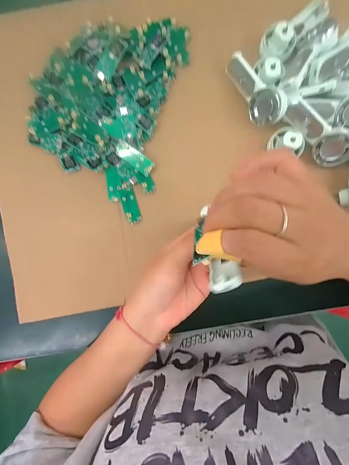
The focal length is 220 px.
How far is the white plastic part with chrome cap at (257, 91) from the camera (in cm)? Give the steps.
Endpoints: (226, 68), (281, 118)
True size: about 8.9 cm
Size in pixels = sqrt((281 - 226)^2 + (118 - 68)^2) = 74 px
Depth = focal length * true size / size in pixels = 220 * 8.9 / 74 = 26.5 cm
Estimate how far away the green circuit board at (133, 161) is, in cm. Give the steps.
Endpoints: (118, 146), (150, 172)
True size: about 5.1 cm
Size in pixels = sqrt((150 - 118)^2 + (172 - 146)^2) = 41 px
Depth = focal length * true size / size in pixels = 220 * 5.1 / 41 = 27.4 cm
